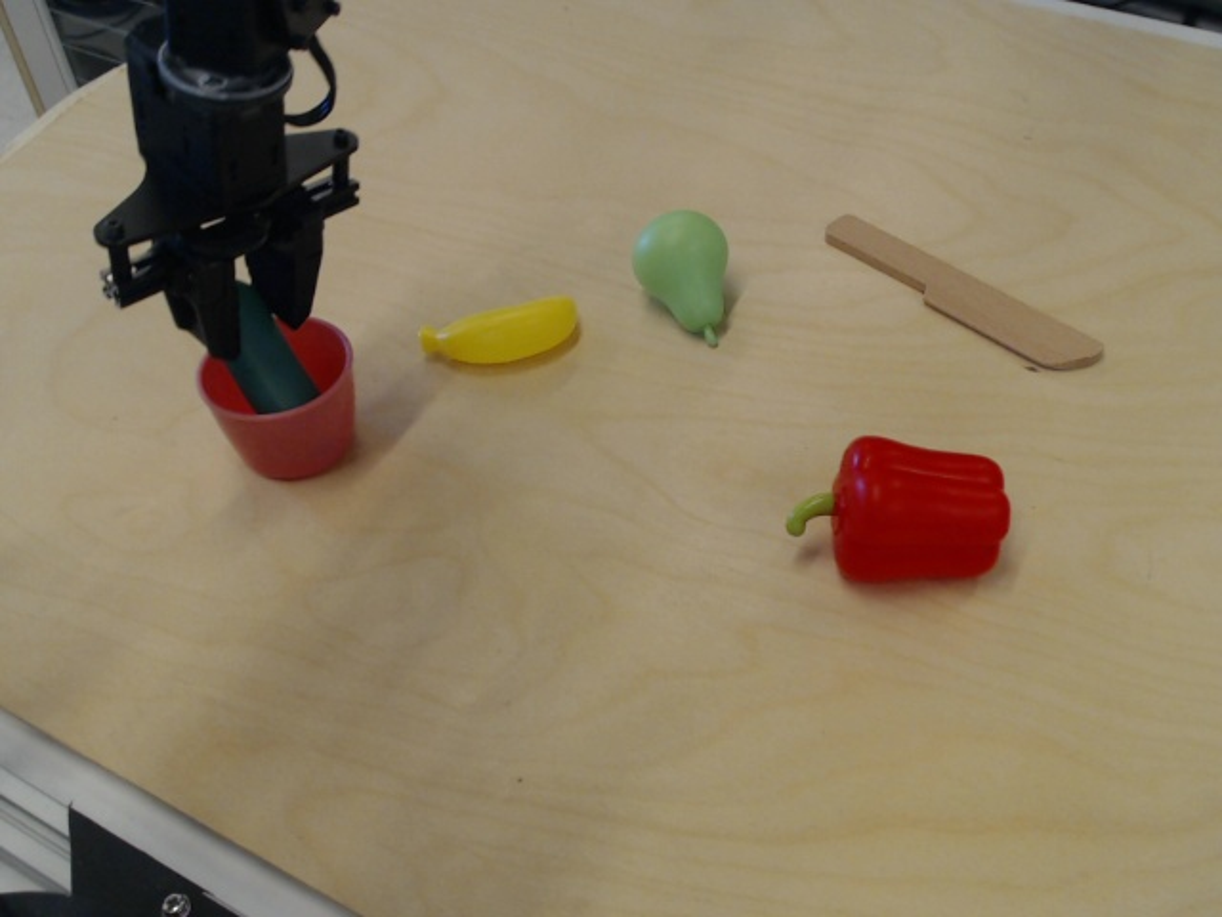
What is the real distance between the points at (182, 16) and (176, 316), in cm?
11.8
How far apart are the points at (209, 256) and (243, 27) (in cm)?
8.1
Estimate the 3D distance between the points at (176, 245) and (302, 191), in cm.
5.1
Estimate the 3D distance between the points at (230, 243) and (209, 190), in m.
0.026
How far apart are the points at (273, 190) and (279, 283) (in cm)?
5.1
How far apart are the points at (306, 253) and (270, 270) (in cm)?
2.4
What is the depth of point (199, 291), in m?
0.391
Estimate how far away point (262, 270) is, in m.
0.440
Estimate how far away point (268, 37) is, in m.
0.349
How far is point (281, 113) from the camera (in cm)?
37.5
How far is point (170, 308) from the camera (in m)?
0.418
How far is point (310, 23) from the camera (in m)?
0.357
